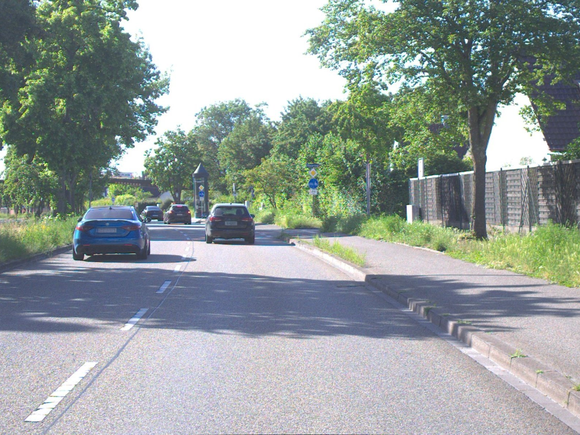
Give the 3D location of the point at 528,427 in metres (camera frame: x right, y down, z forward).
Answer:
(1.61, 1.41, 8.39)

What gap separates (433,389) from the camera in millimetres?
10183

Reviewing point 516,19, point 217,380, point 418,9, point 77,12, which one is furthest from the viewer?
point 77,12

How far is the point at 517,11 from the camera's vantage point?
28478 millimetres

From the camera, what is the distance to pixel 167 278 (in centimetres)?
2462

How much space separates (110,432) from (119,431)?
6 centimetres

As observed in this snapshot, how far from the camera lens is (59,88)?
56.7 metres

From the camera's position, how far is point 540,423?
8.59 metres

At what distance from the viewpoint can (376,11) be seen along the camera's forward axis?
104 feet

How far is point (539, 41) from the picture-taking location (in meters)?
32.3

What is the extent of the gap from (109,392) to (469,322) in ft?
19.0

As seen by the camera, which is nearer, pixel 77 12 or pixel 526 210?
pixel 526 210

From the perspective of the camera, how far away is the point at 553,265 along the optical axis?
20656 millimetres

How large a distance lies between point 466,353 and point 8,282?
13.0 metres

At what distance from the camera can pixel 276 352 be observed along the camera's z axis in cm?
1255

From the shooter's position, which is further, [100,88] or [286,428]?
[100,88]

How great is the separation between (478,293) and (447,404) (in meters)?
9.18

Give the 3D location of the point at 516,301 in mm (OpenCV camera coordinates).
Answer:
(3031, 1123, 16662)

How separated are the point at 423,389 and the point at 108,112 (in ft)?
158

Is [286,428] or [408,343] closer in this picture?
[286,428]

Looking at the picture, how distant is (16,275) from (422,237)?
15.2 m

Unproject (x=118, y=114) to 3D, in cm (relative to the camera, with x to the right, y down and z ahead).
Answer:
(-850, -511, 6166)

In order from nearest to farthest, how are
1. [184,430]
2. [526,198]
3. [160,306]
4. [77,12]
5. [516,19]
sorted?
[184,430] → [160,306] → [516,19] → [526,198] → [77,12]
